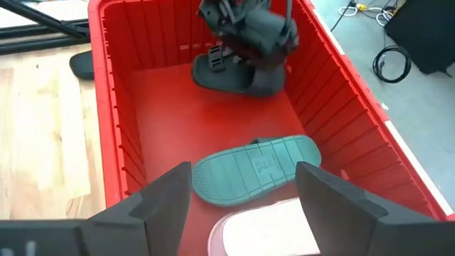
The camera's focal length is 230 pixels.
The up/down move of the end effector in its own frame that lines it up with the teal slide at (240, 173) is 0.168 metres down.
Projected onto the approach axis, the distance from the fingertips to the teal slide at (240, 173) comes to 0.272 metres.
